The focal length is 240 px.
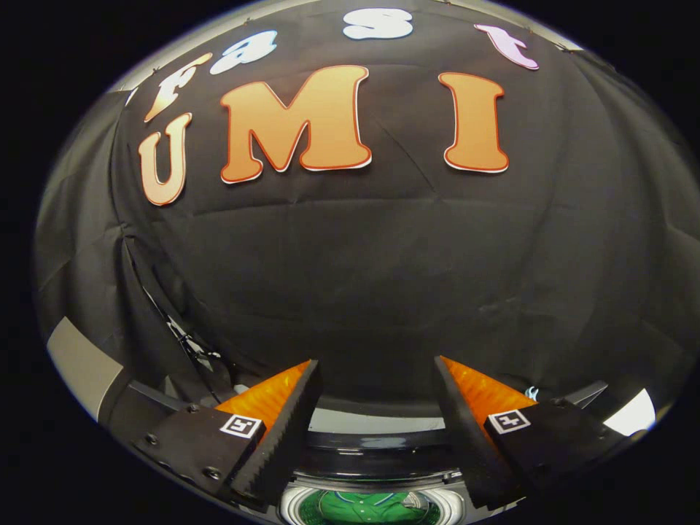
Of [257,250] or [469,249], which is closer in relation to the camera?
[469,249]

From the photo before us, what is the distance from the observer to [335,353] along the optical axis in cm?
72.9

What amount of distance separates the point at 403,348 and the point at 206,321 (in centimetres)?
80.8

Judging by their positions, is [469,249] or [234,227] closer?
[469,249]

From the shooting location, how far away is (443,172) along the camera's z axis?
0.448 metres

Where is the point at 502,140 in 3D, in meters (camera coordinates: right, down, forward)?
(0.334, -0.328, 0.392)

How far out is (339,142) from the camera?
0.452 meters

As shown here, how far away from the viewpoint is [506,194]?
0.441m

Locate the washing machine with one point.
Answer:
(370, 445)

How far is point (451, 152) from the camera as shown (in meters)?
0.426

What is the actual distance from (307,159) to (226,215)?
28.1 cm

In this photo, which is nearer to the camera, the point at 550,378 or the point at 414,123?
the point at 414,123

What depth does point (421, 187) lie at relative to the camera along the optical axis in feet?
1.538

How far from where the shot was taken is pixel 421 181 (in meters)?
0.464

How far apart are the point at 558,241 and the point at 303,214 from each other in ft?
2.190

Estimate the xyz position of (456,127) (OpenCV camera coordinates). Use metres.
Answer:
(0.217, -0.341, 0.400)

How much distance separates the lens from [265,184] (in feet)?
1.703

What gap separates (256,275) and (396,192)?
45.3cm
